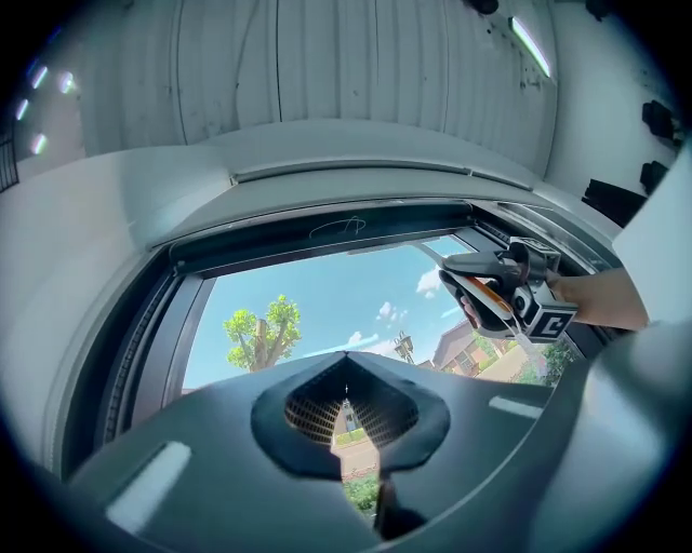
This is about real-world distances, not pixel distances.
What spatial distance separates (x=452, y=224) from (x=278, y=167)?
85.5 centimetres

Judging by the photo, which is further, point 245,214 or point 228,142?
point 228,142

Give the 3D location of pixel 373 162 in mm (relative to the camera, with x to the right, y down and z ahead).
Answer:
(170, -663, 860)

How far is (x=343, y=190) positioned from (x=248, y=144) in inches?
33.97

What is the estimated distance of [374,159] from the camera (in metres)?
0.87

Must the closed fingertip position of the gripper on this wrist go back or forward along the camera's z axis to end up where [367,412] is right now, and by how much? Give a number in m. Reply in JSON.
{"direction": "back", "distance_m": 0.028}

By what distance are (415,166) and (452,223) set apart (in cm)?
82.3

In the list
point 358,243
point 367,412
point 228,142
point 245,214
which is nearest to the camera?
point 367,412

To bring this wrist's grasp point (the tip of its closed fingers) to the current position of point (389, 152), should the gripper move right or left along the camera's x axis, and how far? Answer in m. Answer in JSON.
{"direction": "right", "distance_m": 0.274}

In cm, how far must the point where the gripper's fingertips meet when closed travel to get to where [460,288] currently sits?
18.2

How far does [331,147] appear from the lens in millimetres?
800

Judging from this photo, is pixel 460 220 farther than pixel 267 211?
Yes

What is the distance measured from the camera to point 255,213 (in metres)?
0.23

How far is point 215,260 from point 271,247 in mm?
113

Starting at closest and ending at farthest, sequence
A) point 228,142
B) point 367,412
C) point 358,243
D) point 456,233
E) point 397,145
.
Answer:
point 367,412 < point 358,243 < point 456,233 < point 228,142 < point 397,145

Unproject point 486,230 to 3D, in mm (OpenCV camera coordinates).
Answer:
(388, -118, 361)

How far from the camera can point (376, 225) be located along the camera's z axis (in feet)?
1.07

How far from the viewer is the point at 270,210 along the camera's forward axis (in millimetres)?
239

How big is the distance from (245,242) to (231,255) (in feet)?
0.12

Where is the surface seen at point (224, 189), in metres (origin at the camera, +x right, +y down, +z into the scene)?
(-0.553, -0.385, 0.602)

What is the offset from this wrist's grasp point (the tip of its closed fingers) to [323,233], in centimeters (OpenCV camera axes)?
(-4.8, -12.9, 19.4)

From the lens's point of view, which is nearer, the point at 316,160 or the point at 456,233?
the point at 456,233

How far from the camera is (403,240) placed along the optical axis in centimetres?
35.6

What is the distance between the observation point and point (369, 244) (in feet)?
1.09

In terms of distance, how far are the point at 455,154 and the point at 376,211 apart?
4.372 ft

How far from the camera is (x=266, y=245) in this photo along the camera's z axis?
11.06 inches

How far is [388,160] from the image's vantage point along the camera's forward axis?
0.88 metres
